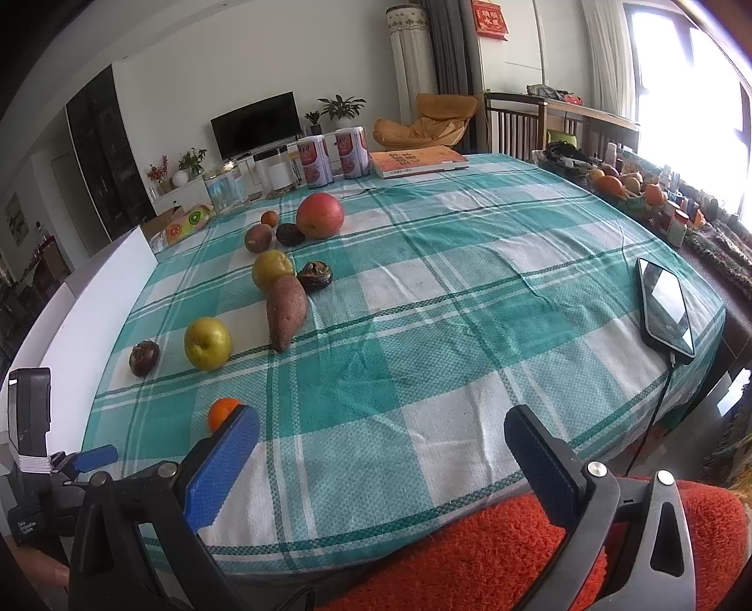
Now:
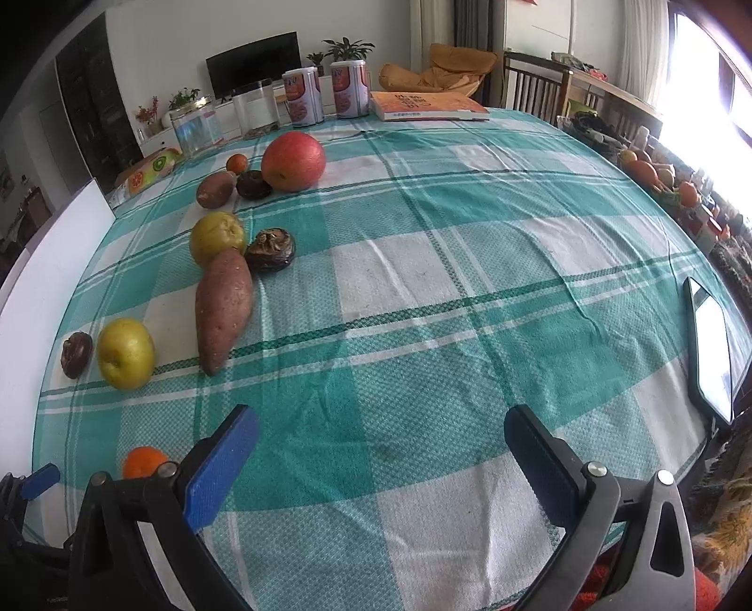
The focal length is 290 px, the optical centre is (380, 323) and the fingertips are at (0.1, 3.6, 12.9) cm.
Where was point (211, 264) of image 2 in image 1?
[275, 282]
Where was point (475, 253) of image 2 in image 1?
[456, 267]
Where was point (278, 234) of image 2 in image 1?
[320, 264]
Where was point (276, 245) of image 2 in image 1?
[319, 271]
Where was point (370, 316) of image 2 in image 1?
[387, 308]
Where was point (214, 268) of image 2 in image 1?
[278, 284]
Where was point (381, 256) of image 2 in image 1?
[391, 275]
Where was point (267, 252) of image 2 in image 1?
[314, 275]
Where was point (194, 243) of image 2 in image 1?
[258, 271]
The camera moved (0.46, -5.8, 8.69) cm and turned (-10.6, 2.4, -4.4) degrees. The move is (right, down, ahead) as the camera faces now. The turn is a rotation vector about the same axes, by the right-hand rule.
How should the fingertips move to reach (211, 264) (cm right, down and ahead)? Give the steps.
Match in image 1: (275, 282)
Lens distortion: too large to triangulate
Depth by eye ~ 16.8 cm
Right of the camera ~ -11.4 cm
Down from the camera ~ -4.0 cm
From the fingertips = (right, down, depth) - fingertips = (-11.4, -4.0, 16.8) - (0.1, 3.6, 12.9) = (-11.5, -7.6, 3.9) cm
Would the fingertips close on that exact spot? no
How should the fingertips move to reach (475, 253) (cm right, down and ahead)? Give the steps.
Match in image 1: (456, 267)
Lens distortion: small
With the camera's turn undone = (456, 267) rotated by (10.6, -2.4, 4.4) degrees = (453, 216)
Disparity in y = 216 - 253 = -37 px
Pixels from centre = 216 - 323 = -107 px
Depth = (focal length * move down - pixels from centre * move ahead) / disparity = (290 * (-5.8) - (-107) * 8.69) / (-37) = (-1682 - (-929.83)) / (-37) = -752.17 / (-37) = 20.3 cm
Right of the camera ~ 7.0 cm
Down from the camera ~ -5.2 cm
From the fingertips = (right, down, depth) - fingertips = (7.0, -5.2, 20.3) - (0.1, 3.6, 12.9) = (6.9, -8.8, 7.4) cm
Would the fingertips close on that exact spot? no
